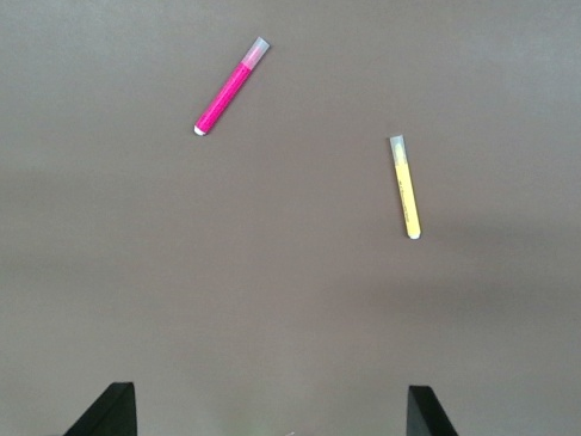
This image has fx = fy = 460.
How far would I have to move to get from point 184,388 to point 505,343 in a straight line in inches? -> Around 18.2 in.
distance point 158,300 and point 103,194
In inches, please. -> I'd say 6.2 in.
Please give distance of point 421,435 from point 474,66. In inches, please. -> Around 20.2 in.
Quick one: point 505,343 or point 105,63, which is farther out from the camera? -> That's point 505,343.
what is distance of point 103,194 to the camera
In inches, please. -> Somewhere near 23.3 in.
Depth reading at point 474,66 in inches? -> Looks like 21.3 in.
